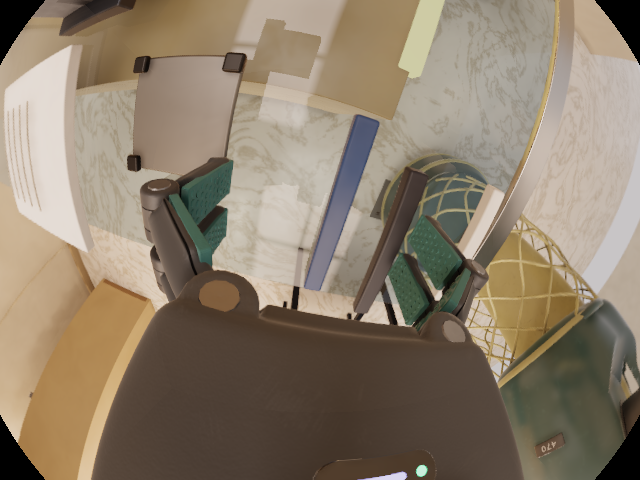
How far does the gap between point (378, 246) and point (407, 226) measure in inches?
1.07

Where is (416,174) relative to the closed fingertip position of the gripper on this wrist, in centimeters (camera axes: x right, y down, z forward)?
(5.7, -2.9, -1.0)

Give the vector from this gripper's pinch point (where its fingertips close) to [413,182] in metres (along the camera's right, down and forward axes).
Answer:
(0.056, -0.025, -0.007)

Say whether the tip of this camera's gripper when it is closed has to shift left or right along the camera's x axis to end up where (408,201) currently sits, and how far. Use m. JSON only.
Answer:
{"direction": "right", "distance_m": 0.055}

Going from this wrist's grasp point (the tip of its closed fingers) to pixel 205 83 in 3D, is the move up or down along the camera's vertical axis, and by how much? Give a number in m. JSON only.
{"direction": "up", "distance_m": 0.080}

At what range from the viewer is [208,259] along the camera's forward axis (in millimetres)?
50

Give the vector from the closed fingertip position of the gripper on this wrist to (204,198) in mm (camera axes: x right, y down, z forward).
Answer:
(-51, -8, -44)

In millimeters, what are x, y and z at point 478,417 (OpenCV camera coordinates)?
(31, 35, 25)

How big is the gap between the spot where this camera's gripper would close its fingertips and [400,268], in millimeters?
59

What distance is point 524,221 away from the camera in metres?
0.425

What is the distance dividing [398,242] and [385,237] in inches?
0.40

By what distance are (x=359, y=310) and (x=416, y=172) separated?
0.408ft

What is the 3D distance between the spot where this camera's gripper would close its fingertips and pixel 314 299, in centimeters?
128.3

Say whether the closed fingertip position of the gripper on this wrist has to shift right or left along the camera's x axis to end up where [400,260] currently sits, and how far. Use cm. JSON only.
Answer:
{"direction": "right", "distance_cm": 5.2}

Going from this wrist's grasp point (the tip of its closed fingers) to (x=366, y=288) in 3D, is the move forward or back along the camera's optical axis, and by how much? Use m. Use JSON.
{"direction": "forward", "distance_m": 0.041}

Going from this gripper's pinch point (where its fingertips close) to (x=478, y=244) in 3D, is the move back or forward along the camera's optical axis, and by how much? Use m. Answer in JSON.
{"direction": "forward", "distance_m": 0.018}

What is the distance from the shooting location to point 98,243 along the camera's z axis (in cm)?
111.9

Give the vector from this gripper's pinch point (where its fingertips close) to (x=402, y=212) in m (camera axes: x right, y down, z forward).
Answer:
(0.052, -0.008, 0.004)

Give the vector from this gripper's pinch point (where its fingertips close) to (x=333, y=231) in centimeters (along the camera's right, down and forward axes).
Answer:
(0.8, 0.4, 1.2)

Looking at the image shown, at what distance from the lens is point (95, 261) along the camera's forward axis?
122.6 centimetres
